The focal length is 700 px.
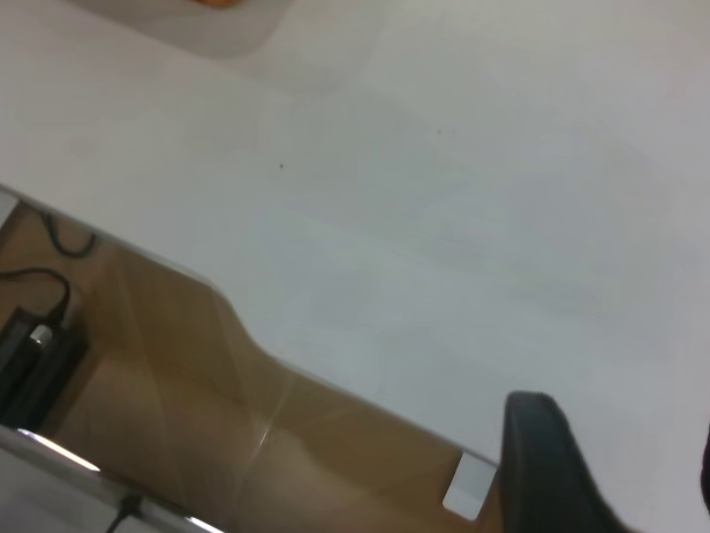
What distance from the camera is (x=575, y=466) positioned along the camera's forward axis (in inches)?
3.88

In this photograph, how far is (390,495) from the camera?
1269 mm

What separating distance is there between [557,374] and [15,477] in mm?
1037

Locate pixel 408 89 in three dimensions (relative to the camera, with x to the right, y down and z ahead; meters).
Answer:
(0.035, -0.116, 0.461)

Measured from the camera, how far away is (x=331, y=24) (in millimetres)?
472

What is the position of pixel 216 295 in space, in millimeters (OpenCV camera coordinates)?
(-85, 18, 428)

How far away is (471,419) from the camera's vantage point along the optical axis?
1.314 ft

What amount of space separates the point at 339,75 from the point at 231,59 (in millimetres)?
72

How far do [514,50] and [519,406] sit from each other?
0.400 meters

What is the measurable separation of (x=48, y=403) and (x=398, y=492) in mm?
663

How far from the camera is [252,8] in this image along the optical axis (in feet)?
1.554

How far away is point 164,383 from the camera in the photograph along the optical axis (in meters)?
1.327

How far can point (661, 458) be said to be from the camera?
0.398 meters

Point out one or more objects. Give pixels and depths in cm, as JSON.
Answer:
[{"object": "box", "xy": [30, 344], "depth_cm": 131.1}, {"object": "wooden floor", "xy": [164, 367], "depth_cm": 133.6}]

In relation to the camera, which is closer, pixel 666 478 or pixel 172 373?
pixel 666 478

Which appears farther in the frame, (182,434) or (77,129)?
(182,434)

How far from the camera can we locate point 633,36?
1.566 feet
